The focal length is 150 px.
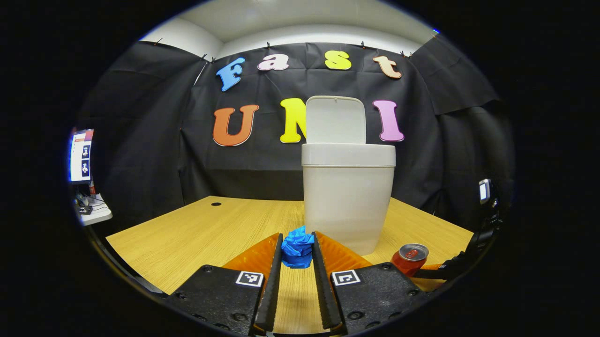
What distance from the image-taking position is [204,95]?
2.395 feet

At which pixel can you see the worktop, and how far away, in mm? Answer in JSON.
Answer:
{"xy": [197, 234], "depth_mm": 341}

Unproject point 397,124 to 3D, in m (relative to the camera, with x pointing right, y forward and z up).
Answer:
(0.578, 0.688, 0.309)

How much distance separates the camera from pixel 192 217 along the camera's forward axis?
442mm

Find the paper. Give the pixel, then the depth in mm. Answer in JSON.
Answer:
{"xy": [297, 247], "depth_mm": 118}

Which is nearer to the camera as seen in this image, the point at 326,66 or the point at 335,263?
the point at 335,263

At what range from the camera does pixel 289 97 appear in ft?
2.470

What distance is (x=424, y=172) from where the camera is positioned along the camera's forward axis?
640mm

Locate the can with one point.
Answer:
(409, 259)

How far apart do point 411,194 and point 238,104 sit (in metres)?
1.191

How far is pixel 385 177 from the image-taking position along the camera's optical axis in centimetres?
24.7

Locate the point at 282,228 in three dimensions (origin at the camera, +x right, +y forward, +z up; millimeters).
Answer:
(-50, 446, -205)

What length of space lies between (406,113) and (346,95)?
399 mm

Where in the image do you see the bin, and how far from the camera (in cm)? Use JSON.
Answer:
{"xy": [348, 196], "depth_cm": 25.5}

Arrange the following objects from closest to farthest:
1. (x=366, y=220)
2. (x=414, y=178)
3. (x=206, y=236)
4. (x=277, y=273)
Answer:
(x=277, y=273), (x=366, y=220), (x=206, y=236), (x=414, y=178)

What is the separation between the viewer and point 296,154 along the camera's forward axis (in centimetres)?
74.9

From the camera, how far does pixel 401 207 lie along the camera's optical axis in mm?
555

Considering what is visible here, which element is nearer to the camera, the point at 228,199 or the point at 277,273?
the point at 277,273

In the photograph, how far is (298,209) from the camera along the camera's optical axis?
2.008 ft

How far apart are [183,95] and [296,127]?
2.737 feet

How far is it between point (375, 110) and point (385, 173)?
0.674 metres
